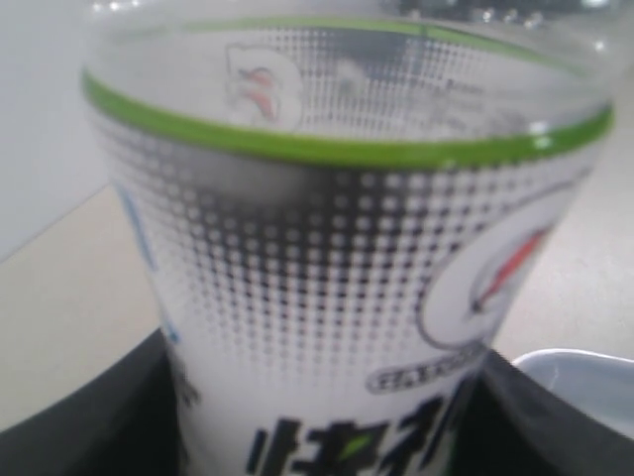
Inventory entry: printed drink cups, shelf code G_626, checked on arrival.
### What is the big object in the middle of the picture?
It is a clear plastic cup with a printed pattern of dots and some lettering.

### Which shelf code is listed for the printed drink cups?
G_626

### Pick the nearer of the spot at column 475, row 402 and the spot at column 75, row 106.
spot at column 475, row 402

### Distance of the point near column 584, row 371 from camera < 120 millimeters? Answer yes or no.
no

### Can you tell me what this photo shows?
A close-up of a see-through printed cup held between dark gripper fingers above a pale surface, with part of a clear, rounded item at the lower right.

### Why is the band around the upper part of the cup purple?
The band isn't purple; it is green.

